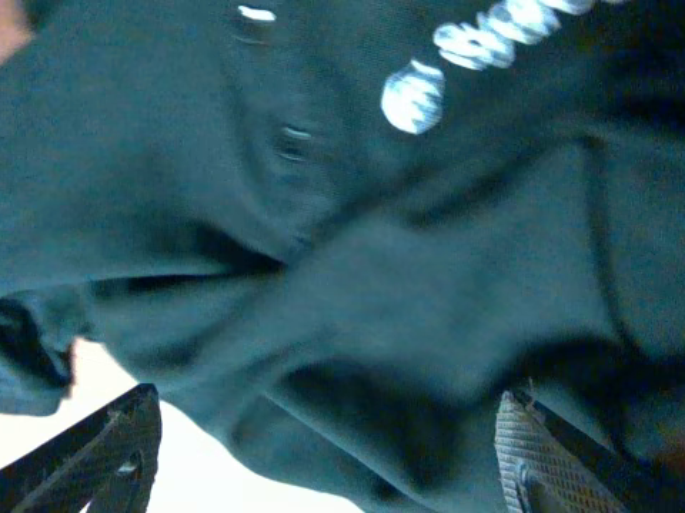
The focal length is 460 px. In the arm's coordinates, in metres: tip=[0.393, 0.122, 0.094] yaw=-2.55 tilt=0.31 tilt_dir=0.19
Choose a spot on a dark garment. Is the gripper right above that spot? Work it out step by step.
Dark garment: pixel (348, 285)
Going straight down, the gripper lands at: (399, 270)
Error right in the picture ≈ -0.021 m
Error up in the picture ≈ -0.009 m
Picture right, in the arm's axes = (cos(yaw), sin(yaw)) = (cos(-2.55), sin(-2.55)) = (-0.830, -0.558)
Picture up, in the arm's axes = (-sin(yaw), cos(yaw)) = (0.558, -0.830)
Move = error right × picture right + error up × picture up = -0.021 × (-0.830, -0.558) + (-0.009) × (0.558, -0.830) = (0.012, 0.019) m
Target = tip + move = (0.393, 0.122) + (0.012, 0.019) = (0.405, 0.141) m
Distance to move = √(0.012² + 0.019²) = 0.022 m
Lined up (within 0.02 m)? 0.022 ≥ 0.02, so no
